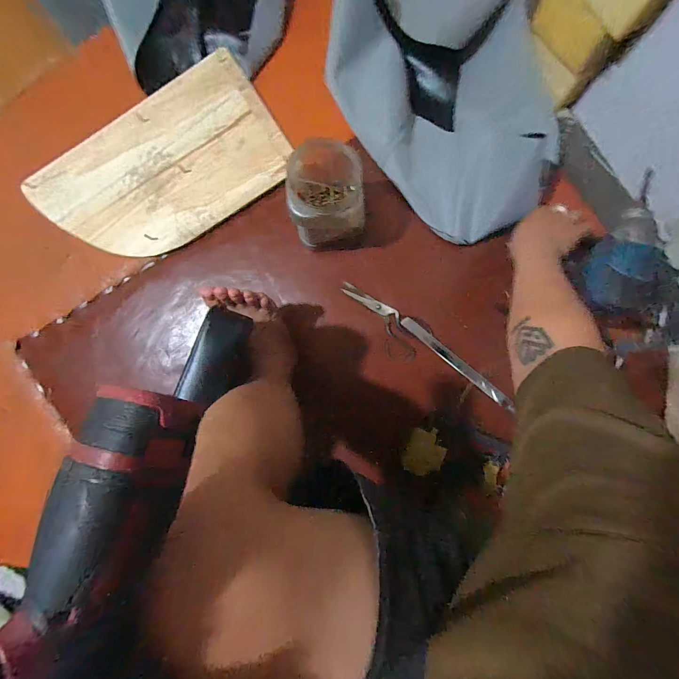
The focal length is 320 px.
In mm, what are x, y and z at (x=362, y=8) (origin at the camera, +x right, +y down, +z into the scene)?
(36, -528, 509)

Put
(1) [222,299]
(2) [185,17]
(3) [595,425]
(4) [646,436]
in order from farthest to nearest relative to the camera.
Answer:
(2) [185,17]
(1) [222,299]
(3) [595,425]
(4) [646,436]

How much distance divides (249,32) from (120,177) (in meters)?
0.385

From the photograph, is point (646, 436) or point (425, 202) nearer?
point (646, 436)

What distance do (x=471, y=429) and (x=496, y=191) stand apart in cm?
43.4

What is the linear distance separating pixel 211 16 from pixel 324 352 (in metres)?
0.724

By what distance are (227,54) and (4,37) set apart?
0.549 m

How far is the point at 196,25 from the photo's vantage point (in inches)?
25.72

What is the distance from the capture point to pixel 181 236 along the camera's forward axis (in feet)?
2.161

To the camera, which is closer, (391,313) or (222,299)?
(222,299)

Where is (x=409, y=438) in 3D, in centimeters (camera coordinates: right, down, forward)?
(13.5, 19.1, 61.6)

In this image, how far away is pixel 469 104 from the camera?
2.036 feet

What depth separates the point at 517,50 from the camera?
0.572 meters

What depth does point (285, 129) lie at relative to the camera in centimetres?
65.5

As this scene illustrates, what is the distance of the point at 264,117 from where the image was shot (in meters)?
0.654

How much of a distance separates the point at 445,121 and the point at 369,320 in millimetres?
425

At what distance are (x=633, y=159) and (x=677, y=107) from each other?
90 mm

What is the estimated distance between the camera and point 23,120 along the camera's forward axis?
2.468ft

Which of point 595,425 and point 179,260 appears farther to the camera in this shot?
point 179,260

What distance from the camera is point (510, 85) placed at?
0.589 meters

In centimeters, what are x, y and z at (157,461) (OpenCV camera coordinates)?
(-9.7, 6.5, 17.0)

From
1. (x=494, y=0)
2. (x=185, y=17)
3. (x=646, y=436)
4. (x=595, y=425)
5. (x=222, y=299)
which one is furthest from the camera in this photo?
(x=185, y=17)

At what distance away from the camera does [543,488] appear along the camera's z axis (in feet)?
0.737
